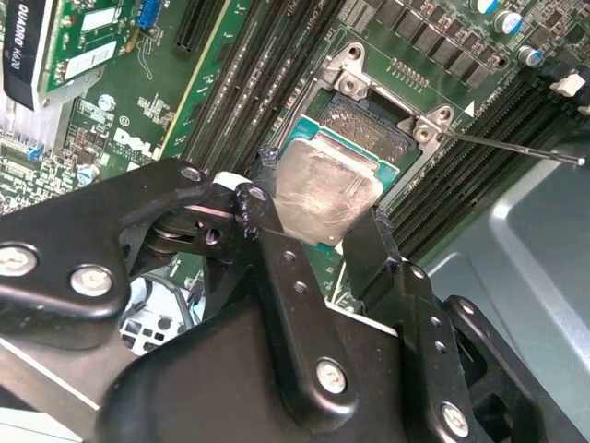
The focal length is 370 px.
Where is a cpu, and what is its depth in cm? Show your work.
Location: (323, 185)
Opposite edges: (276, 160), (362, 212)
Span in the image = √((362 - 276)² + (212 - 160)²) = 100 px
Physical span ≈ 4.1 cm
Depth = focal length × physical span / span in the image = 370 × 4.1 / 100 = 15.2 cm
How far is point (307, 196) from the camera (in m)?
0.145
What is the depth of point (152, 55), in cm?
16.9
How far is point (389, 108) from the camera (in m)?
0.181
